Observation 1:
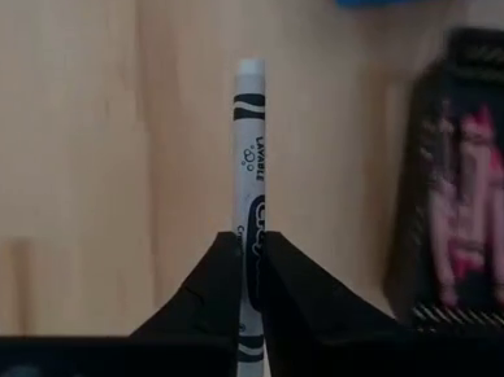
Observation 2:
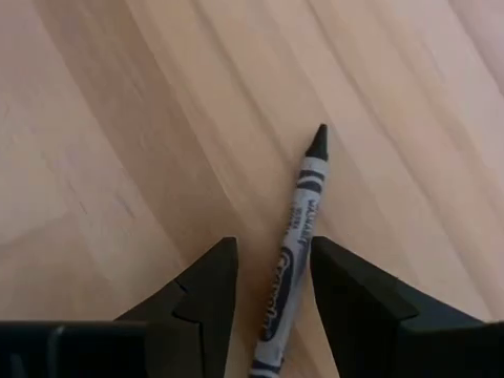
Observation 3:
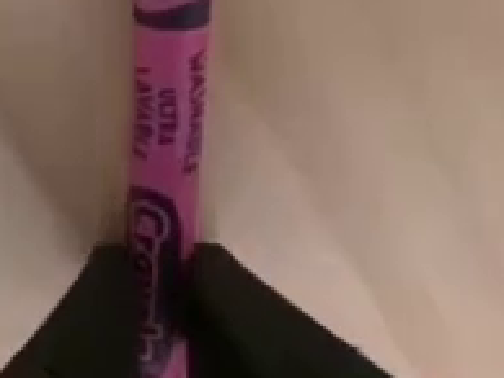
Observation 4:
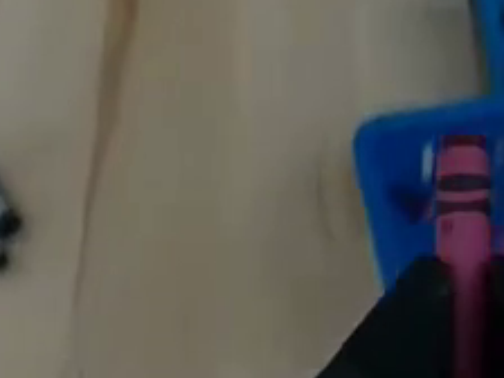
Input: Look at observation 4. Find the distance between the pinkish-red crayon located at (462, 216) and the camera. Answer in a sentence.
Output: It's roughly 107 mm from the lens.
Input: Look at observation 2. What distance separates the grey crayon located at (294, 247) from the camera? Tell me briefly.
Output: About 111 mm from the camera.
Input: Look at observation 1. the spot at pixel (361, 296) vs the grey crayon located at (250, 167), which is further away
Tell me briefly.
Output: The spot at pixel (361, 296), by depth.
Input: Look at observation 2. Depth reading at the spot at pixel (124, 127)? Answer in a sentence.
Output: It's 111 mm away.
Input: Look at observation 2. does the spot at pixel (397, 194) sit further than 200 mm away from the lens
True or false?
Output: False
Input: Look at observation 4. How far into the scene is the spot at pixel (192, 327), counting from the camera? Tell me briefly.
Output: Close to 235 mm.
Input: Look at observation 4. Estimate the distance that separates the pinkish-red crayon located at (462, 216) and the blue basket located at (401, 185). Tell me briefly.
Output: Somewhere around 96 mm.
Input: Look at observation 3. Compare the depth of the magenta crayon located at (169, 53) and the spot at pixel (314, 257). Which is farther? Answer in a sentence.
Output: I'd go with the spot at pixel (314, 257).
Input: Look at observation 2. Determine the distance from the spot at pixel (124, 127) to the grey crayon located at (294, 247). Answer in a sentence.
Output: I'd say 68 mm.
